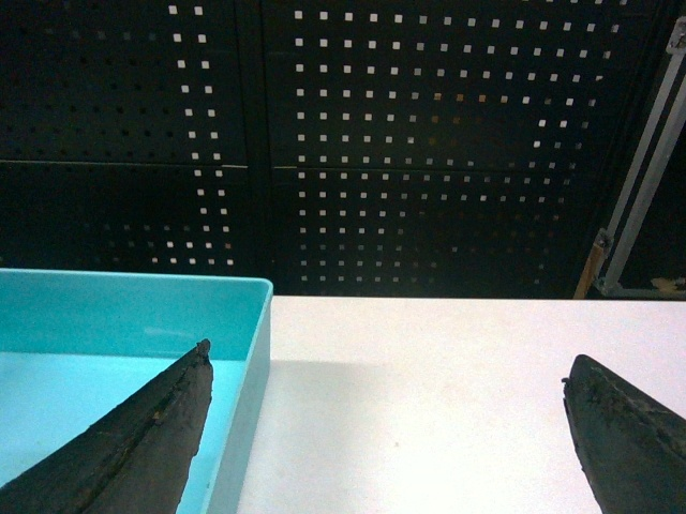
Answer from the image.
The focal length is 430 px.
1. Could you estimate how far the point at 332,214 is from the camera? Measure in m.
around 0.797m
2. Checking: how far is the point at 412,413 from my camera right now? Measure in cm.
around 39.5cm
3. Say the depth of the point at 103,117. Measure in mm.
around 703mm
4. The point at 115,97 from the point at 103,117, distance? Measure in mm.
around 42mm
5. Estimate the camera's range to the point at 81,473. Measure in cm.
around 6.3cm
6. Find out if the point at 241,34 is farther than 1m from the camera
no
